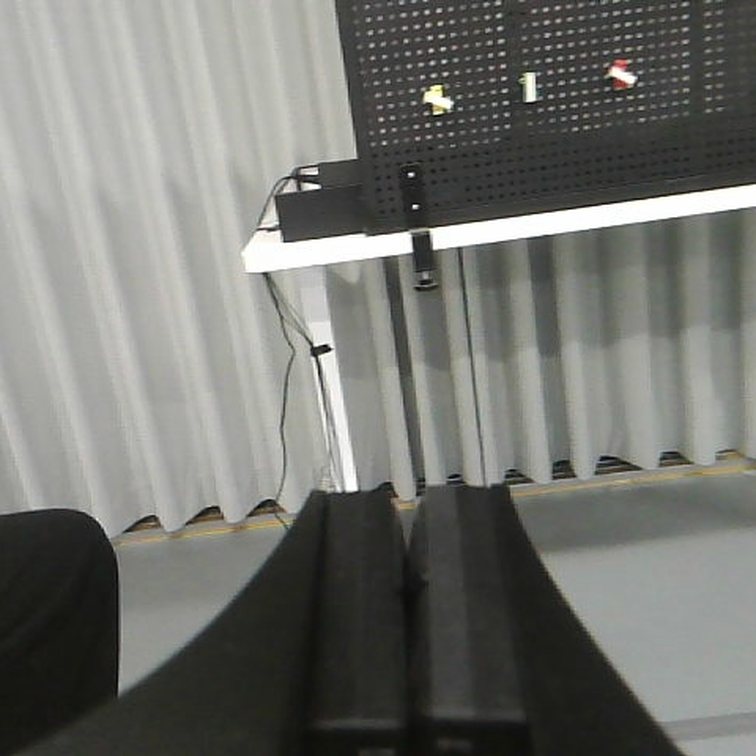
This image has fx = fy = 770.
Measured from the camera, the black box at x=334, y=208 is one hundred fourteen centimetres away.
